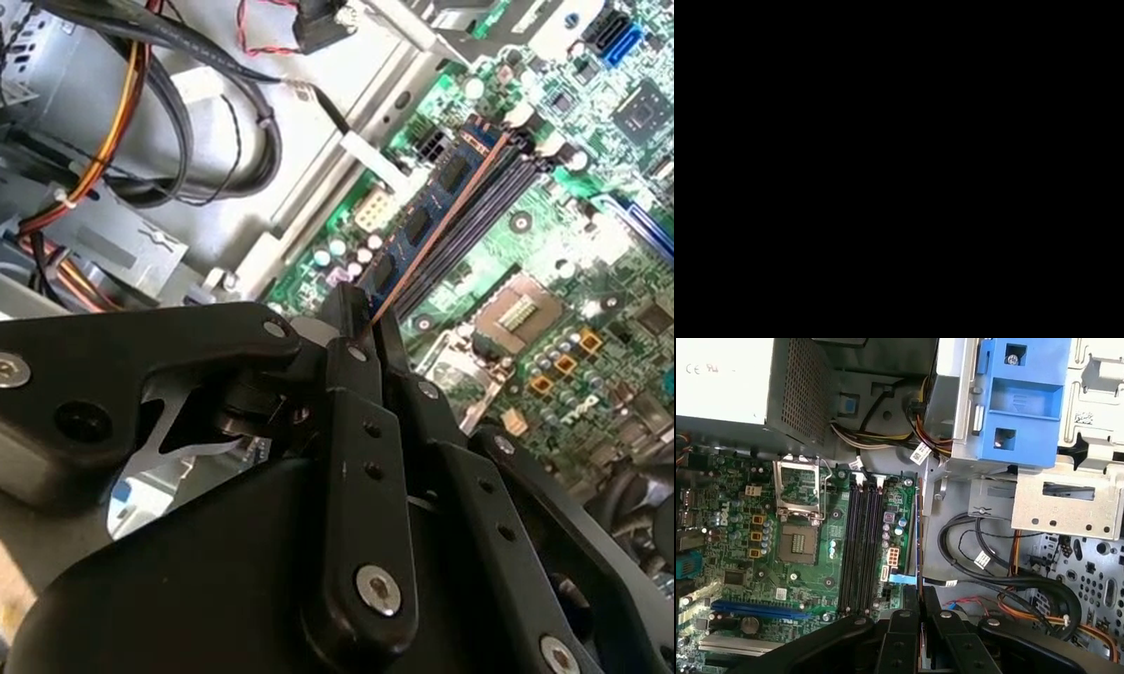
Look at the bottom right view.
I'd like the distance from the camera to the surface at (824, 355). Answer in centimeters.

around 23.9 centimeters

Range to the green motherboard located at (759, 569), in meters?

around 0.303 meters

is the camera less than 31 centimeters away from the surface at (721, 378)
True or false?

true

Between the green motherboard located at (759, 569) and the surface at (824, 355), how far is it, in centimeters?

around 23.0 centimeters

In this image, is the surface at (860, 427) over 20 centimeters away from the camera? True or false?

true

